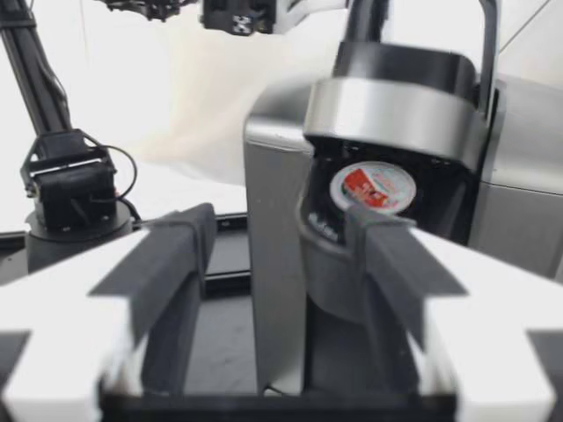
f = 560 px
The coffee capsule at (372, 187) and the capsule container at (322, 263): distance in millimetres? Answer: 53 millimetres
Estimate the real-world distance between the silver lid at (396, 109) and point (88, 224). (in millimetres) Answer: 444 millimetres
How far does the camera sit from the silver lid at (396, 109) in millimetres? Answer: 290 millimetres
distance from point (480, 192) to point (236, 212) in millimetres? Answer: 535 millimetres
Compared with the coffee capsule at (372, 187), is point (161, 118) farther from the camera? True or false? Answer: True
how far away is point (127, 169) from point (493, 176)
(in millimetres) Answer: 764 millimetres
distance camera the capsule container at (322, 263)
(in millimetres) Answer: 327 millimetres
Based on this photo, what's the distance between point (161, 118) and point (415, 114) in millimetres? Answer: 738 millimetres
